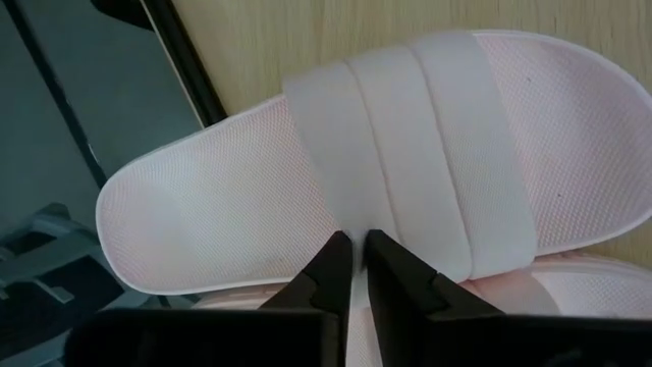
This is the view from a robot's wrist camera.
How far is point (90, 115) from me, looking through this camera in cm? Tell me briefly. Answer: 151.5 centimeters or so.
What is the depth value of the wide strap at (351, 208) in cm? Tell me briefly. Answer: I'd estimate 12.0 centimeters.
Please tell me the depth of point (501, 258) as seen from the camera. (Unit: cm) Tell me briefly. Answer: Its depth is about 11.8 centimeters.
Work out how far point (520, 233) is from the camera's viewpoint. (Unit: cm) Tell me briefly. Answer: 11.8 centimeters.
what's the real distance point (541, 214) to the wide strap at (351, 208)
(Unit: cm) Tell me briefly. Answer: About 7.0 centimeters apart.
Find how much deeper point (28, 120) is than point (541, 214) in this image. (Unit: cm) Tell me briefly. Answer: That's about 152.8 centimeters.
